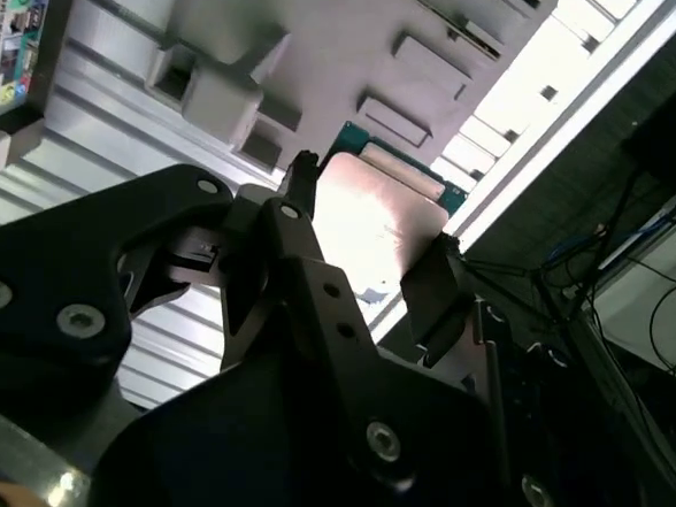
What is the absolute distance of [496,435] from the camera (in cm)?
7.6

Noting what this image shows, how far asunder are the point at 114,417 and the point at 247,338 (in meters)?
0.03

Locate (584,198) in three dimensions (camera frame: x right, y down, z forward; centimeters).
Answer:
(70.4, -15.8, 129.5)

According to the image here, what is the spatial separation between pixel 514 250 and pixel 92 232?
1451 mm

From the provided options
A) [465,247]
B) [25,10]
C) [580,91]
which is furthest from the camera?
[465,247]

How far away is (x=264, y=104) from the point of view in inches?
12.76

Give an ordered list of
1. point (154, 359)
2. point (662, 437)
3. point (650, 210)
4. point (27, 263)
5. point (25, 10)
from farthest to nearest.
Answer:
point (650, 210) → point (662, 437) → point (154, 359) → point (25, 10) → point (27, 263)

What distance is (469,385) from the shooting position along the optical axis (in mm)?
93

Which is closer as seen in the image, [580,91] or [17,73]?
[17,73]

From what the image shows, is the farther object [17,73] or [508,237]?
[508,237]

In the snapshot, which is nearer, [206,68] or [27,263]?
[27,263]

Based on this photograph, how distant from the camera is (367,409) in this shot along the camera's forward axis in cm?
6.6

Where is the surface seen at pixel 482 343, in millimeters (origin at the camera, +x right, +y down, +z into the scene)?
(32, 20, 103)

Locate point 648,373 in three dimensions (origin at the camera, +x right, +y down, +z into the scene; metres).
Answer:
(1.053, 0.405, 1.537)

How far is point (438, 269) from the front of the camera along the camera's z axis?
0.462 ft

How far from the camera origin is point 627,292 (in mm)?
1297

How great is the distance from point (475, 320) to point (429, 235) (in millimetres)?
39

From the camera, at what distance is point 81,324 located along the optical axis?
0.06 metres

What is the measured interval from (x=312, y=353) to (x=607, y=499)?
0.06 metres

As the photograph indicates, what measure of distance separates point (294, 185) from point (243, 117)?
0.09 metres

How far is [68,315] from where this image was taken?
63 mm

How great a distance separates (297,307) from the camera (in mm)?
82

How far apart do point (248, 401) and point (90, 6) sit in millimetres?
350
